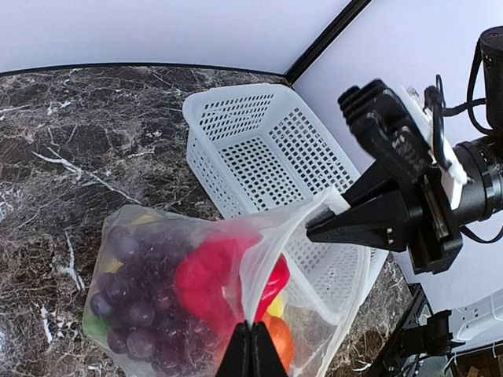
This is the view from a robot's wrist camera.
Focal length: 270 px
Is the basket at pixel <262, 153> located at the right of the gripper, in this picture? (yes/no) Yes.
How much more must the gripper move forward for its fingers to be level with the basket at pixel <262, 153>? 427 mm.
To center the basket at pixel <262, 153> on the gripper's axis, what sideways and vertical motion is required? Right by 29 mm and down by 56 mm.
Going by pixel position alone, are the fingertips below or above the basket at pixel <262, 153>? Below.
